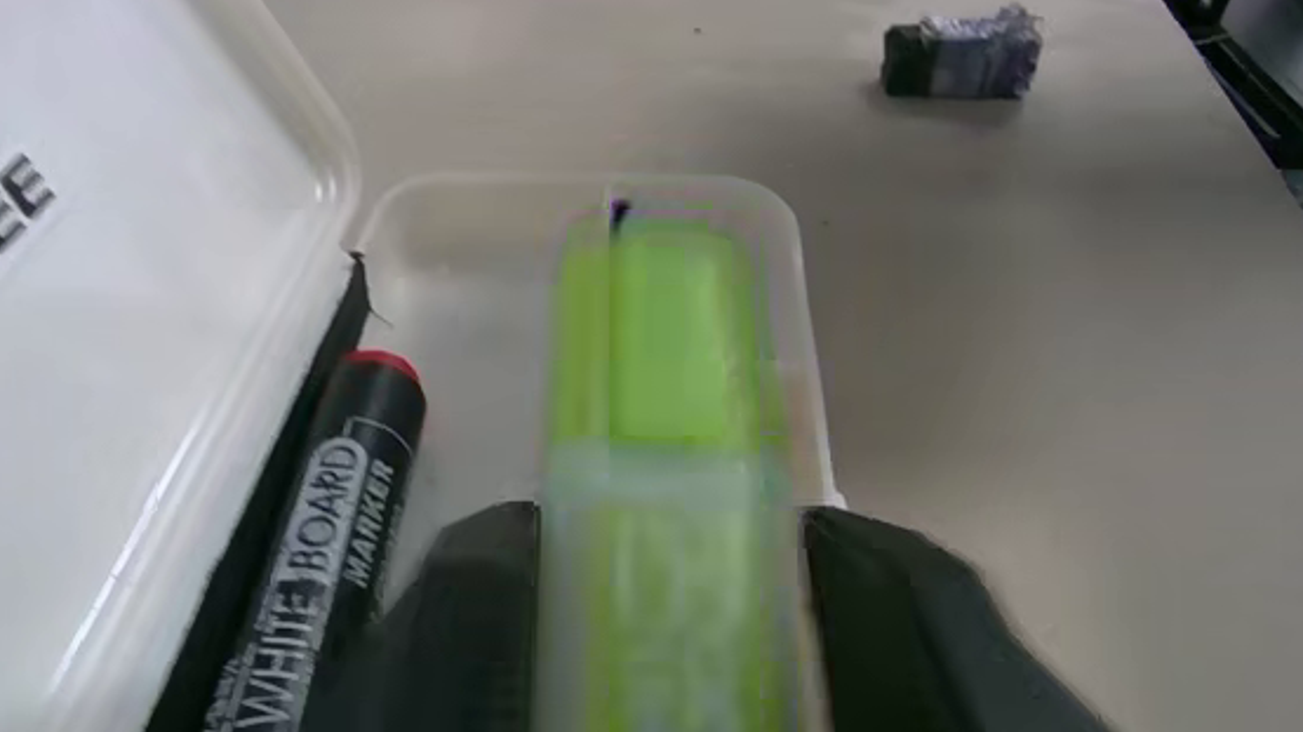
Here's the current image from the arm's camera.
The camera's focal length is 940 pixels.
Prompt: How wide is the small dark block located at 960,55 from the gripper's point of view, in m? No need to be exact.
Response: ~0.02 metres

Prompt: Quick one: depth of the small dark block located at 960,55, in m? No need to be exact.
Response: ~0.25 metres

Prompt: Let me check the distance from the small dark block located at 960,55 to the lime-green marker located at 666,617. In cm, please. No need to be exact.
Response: ~22 centimetres

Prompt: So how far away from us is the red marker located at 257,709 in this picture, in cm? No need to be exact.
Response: ~11 centimetres

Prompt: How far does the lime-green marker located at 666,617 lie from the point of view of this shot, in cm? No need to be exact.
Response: ~10 centimetres

